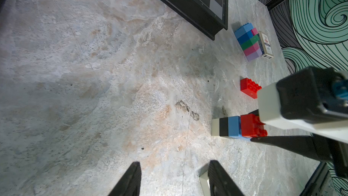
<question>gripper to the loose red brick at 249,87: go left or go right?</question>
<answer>right</answer>
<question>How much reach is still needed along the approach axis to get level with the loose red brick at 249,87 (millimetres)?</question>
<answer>240</answer>
